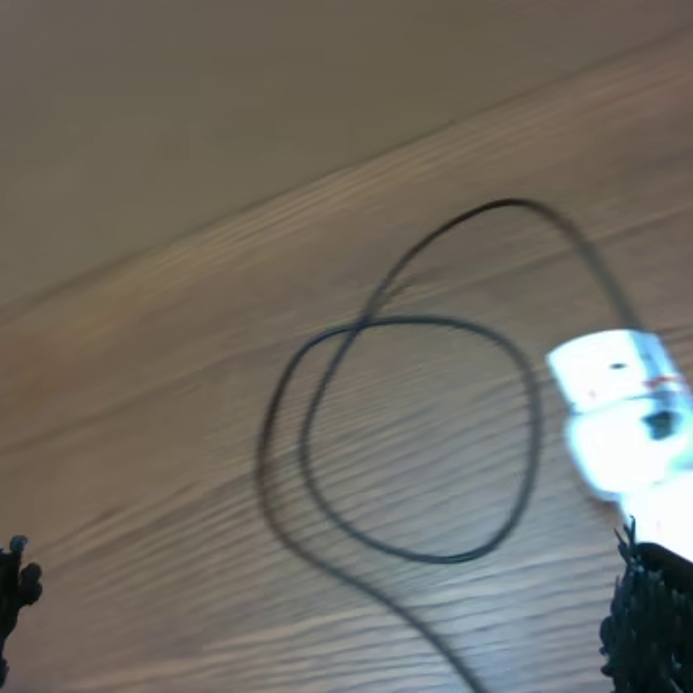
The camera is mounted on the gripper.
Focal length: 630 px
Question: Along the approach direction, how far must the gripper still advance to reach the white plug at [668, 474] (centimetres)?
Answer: Approx. 20.7 cm.

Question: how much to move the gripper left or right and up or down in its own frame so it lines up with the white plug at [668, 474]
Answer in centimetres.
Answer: Aligning the claw with the white plug at [668, 474] in the end effector's frame takes 18.8 cm to the right and 13.4 cm down.

